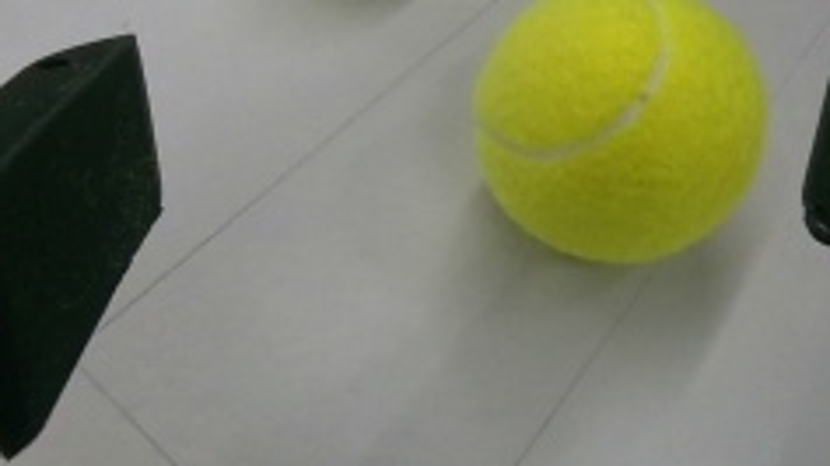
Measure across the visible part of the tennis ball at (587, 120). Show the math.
True size ≈ 6.1 cm
Endpoints: (478, 120), (765, 120)
Size in the image = 765 - 478 = 287 px
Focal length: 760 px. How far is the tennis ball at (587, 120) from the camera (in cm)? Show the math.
Distance = focal length * true size / size in the image = 760 * 6.1 / 287 = 16.2 cm
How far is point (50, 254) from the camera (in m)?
0.07
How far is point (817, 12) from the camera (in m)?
0.26
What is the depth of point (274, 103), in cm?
21.9
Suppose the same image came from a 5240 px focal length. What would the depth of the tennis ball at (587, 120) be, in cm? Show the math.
Distance = focal length * true size / size in the image = 5240 * 6.1 / 287 = 111.4 cm
